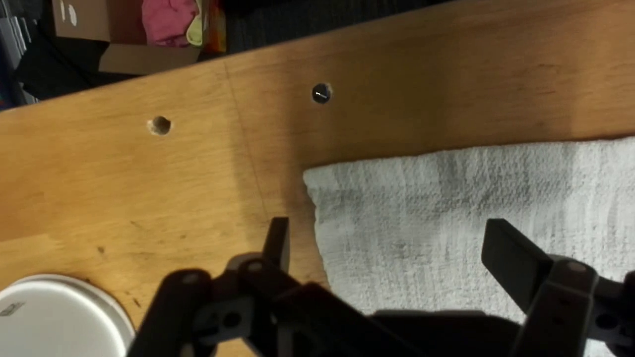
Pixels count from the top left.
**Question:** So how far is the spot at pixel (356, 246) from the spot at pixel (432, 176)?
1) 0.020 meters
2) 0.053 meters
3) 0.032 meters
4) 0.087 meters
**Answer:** 2)

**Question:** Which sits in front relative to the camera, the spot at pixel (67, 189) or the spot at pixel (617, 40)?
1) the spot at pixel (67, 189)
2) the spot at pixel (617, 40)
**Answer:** 2)

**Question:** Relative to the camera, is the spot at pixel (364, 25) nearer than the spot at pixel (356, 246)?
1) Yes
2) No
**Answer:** 1)

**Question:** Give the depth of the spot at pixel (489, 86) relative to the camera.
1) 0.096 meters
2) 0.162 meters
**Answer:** 2)

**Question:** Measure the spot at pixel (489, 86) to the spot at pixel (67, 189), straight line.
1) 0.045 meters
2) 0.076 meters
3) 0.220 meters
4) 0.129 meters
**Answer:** 3)

